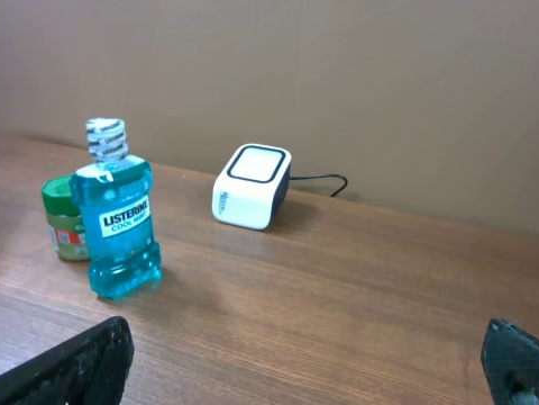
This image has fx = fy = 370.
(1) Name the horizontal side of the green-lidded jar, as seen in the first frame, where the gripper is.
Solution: right
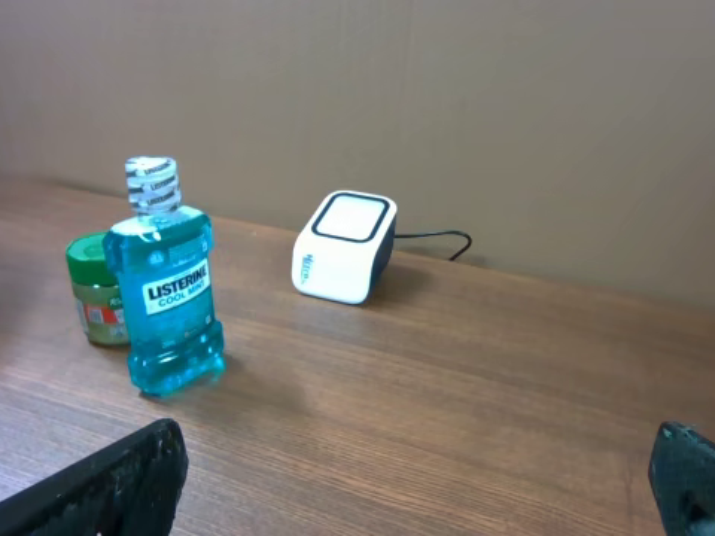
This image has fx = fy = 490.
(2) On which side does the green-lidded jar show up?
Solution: left
